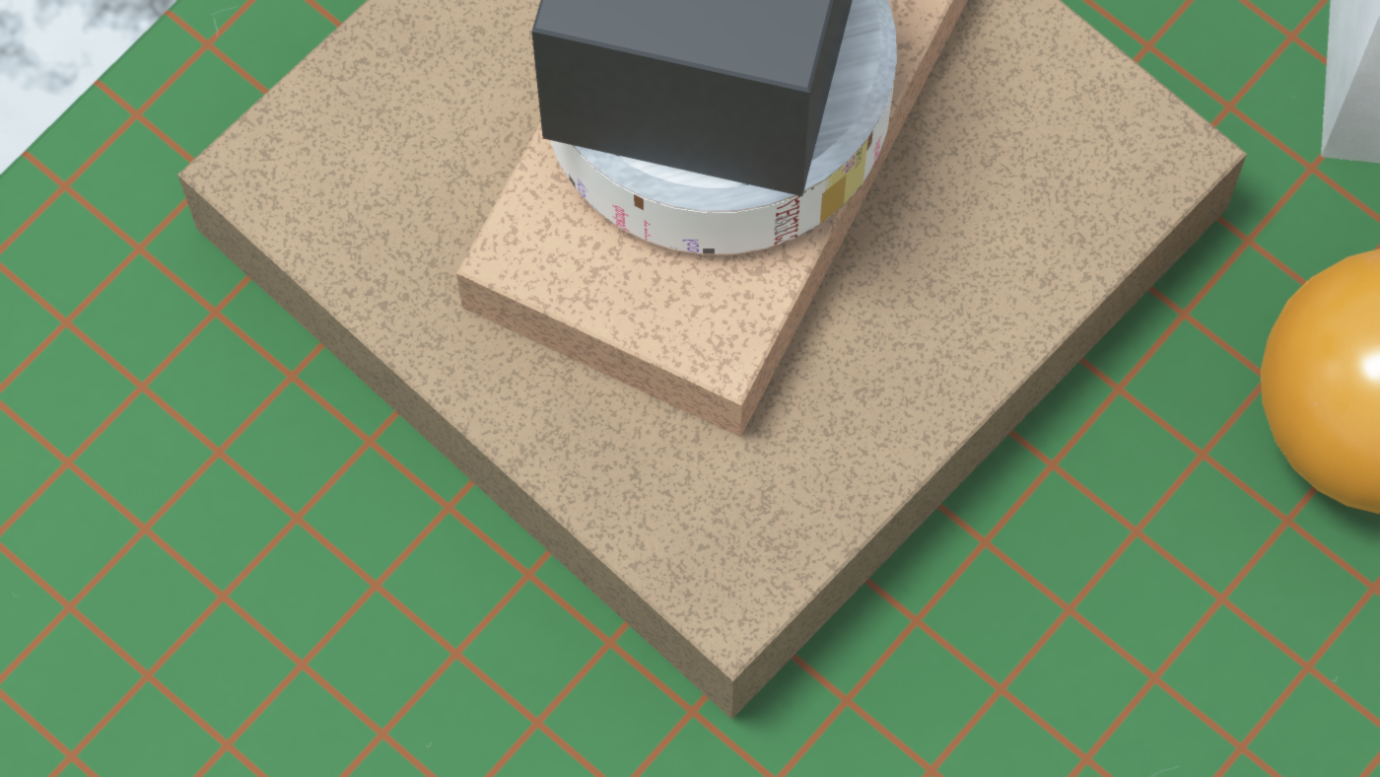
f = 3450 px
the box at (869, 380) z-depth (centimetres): 85
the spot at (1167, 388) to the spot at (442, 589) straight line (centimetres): 19
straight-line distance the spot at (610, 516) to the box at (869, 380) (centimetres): 7
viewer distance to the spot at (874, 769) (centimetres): 85
